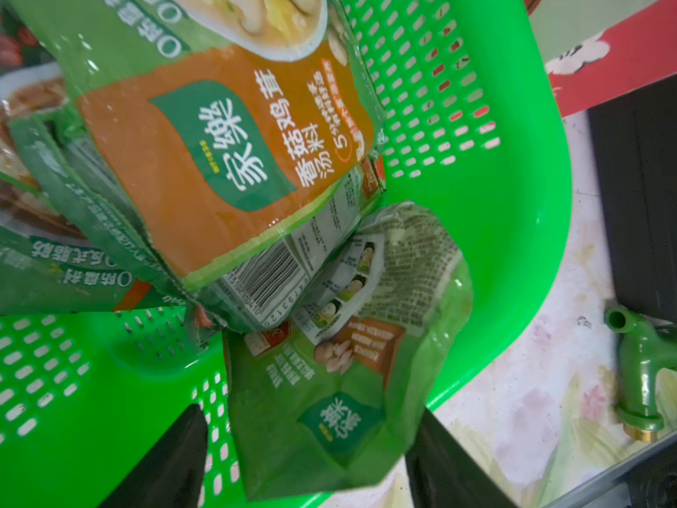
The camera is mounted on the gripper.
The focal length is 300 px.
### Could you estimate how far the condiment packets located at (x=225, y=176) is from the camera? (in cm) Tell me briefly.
9.8 centimeters from the camera.

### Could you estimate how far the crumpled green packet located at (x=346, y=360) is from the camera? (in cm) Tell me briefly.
10.9 centimeters from the camera.

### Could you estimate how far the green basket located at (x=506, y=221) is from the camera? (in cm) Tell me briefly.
14.3 centimeters from the camera.

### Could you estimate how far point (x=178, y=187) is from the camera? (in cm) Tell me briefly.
9.1 centimeters from the camera.

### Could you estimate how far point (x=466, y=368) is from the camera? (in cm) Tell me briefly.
12.6 centimeters from the camera.

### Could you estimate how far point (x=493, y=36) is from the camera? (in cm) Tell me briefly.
12.5 centimeters from the camera.

